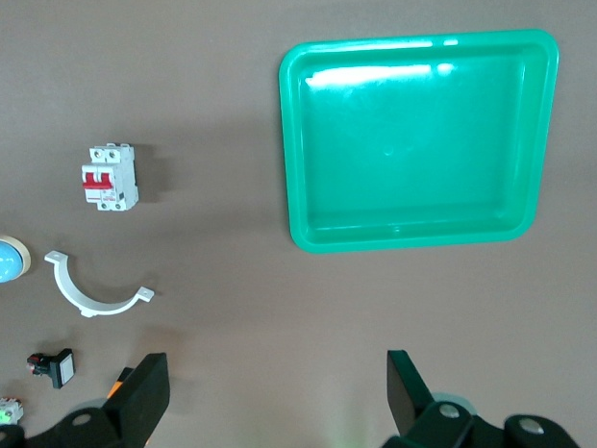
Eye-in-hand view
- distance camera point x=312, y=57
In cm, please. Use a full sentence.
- The distance from the camera to point x=312, y=57 is 43.6 cm.
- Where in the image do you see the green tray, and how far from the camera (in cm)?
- x=415, y=145, 48.9 cm
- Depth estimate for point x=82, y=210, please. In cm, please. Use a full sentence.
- Looking through the camera, point x=82, y=210 is about 51.0 cm away.
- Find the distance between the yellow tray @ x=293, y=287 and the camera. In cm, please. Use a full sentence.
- I can't find the yellow tray in this picture.
